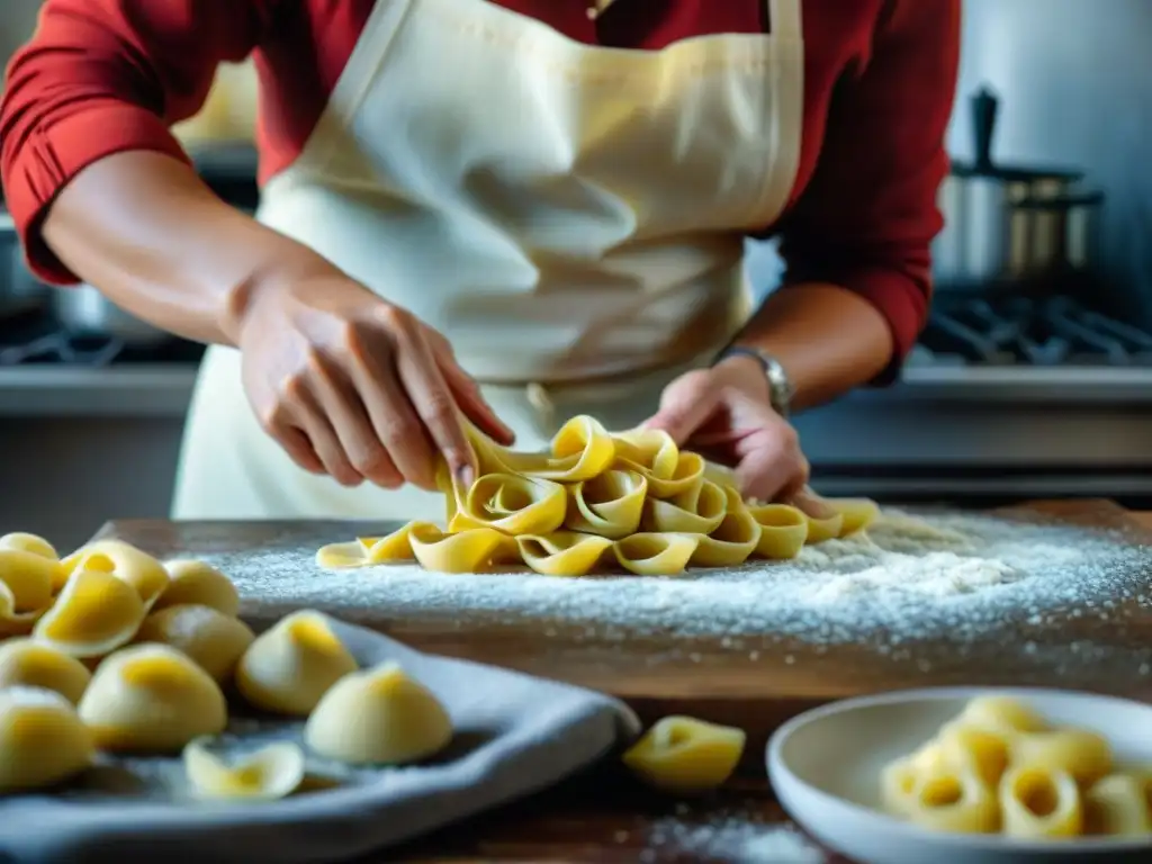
- nearer the camera? the metal pot @ <996, 212> or the wristwatch @ <770, 372>
- I'd say the wristwatch.
- If I'm looking through this camera, how far away is point <1112, 137>?
- Its depth is about 245 cm.
- Please compare point <599, 480> and the pasta scrap @ <685, 755> and say which is nearer to the camera.
- The pasta scrap @ <685, 755> is the nearer one.
- Give the depth of point <975, 210> relative to the camera.
- It's about 230 cm away.
